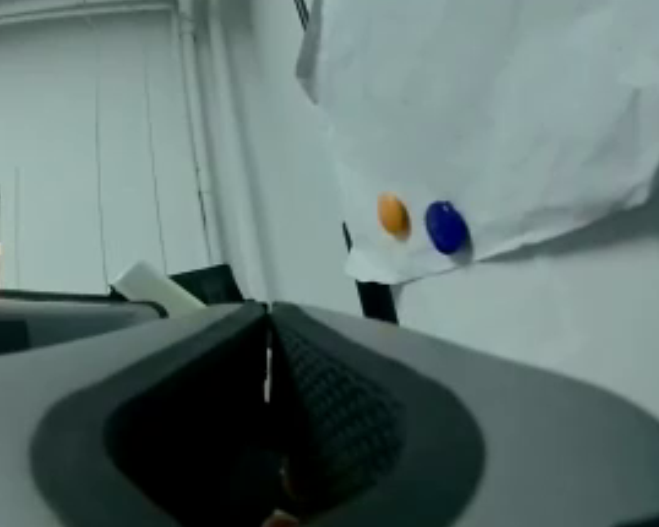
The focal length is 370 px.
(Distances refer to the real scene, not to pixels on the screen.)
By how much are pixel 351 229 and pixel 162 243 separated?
1.705m

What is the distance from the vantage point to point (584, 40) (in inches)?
3.34

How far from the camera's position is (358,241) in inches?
12.46

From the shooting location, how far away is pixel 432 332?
26.1cm

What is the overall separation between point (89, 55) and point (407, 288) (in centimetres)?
234.6

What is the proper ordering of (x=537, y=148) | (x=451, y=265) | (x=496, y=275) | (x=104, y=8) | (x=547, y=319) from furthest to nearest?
(x=104, y=8)
(x=451, y=265)
(x=496, y=275)
(x=547, y=319)
(x=537, y=148)

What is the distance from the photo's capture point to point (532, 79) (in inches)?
4.36

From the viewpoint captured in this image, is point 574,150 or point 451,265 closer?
point 574,150

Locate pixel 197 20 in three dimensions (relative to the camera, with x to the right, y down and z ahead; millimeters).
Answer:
(-819, -1476, 1855)

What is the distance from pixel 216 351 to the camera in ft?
0.279

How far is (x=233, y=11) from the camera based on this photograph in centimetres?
192.7

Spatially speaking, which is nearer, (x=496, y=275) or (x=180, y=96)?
(x=496, y=275)

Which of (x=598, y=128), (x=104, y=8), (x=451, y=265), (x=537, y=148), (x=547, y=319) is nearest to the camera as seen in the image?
(x=598, y=128)

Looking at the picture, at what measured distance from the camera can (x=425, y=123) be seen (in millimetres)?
188

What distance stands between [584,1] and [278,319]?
123 millimetres

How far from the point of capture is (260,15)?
168.6cm

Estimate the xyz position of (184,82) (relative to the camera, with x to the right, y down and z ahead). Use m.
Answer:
(-0.823, -0.994, 1.813)

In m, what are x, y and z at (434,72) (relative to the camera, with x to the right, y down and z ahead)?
(0.054, -0.087, 0.160)

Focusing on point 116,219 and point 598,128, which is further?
point 116,219

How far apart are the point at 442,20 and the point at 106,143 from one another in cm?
207.6

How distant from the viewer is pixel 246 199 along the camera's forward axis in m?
1.857

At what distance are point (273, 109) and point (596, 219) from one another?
6.383ft

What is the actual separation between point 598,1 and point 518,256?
0.112m
